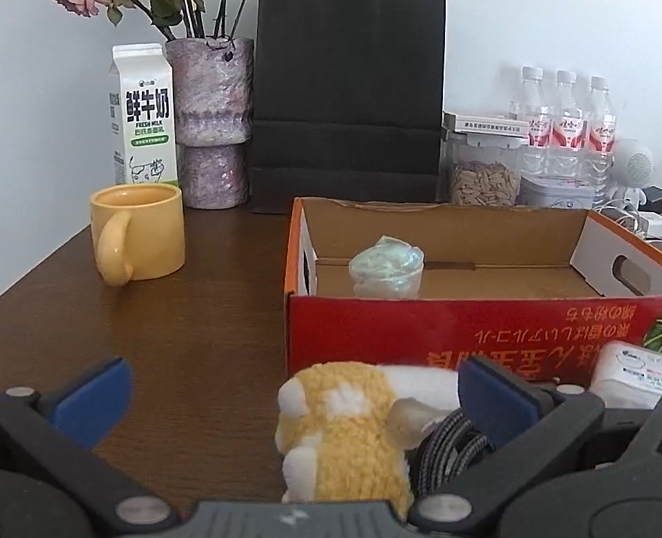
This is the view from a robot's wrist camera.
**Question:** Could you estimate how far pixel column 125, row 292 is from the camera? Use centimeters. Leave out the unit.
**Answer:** 45.2

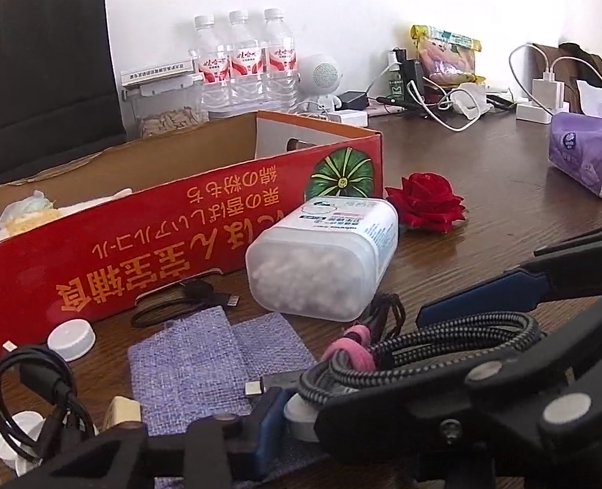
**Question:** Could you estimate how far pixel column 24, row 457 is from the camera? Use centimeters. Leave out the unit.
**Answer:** 13.3

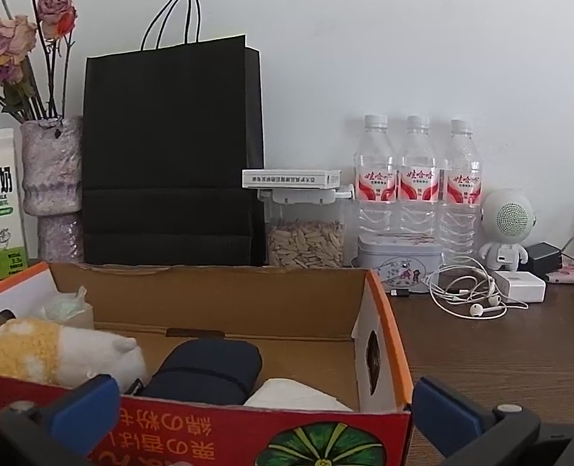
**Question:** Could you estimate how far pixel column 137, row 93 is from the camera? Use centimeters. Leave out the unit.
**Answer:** 58.4

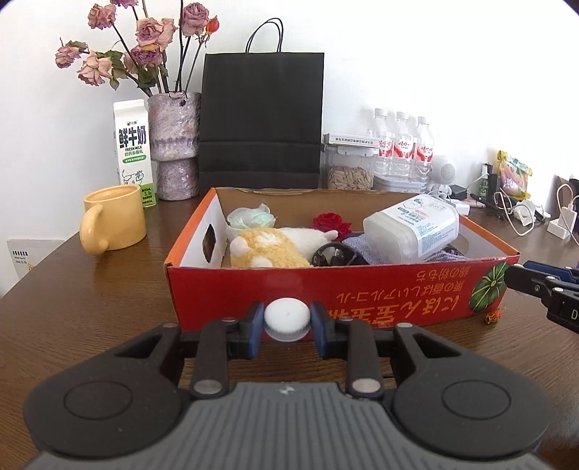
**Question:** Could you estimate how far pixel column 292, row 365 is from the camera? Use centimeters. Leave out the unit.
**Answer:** 18.4

